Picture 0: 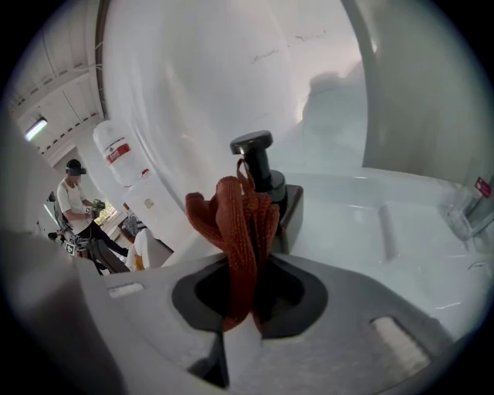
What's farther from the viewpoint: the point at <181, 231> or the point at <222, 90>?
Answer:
point at <181, 231>
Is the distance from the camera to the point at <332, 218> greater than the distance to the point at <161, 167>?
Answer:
No
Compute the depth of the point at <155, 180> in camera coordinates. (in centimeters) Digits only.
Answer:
65.7
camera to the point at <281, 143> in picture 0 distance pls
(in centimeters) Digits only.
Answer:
20.0
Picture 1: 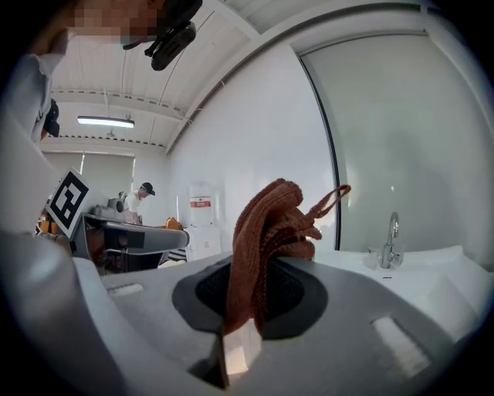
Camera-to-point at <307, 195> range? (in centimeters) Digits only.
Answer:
63.0
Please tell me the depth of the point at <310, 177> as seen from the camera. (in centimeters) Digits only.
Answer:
61.8
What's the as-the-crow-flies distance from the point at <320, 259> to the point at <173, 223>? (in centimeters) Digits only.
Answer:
243.2
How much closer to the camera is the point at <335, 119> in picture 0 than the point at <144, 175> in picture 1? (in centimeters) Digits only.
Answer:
253.8
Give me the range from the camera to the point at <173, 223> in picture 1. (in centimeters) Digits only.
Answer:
203.4
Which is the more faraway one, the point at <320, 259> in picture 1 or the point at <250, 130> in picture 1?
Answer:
point at <250, 130> in picture 1
